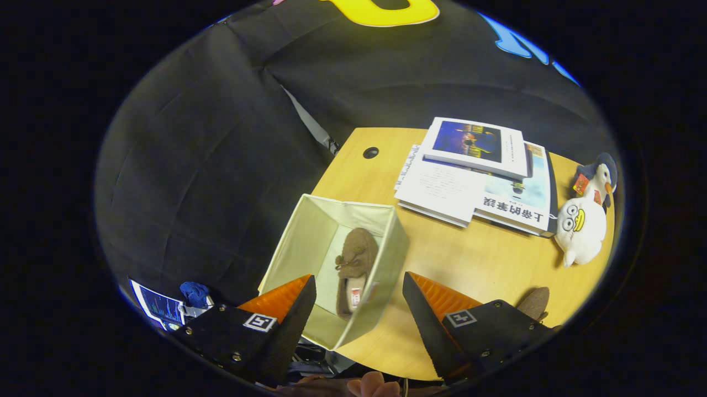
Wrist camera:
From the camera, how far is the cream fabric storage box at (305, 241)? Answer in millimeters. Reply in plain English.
Measured from the camera, the cream fabric storage box at (305, 241) is 387 millimeters away.
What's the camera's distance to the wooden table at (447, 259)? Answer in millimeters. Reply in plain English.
In this image, the depth of the wooden table at (447, 259) is roughly 345 millimeters.
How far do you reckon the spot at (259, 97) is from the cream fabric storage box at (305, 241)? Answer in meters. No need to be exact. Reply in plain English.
A string stretched from the spot at (259, 97) to the cream fabric storage box at (305, 241) would measure 0.84 meters.
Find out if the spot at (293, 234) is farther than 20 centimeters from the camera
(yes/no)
yes
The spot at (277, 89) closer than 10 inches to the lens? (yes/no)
no
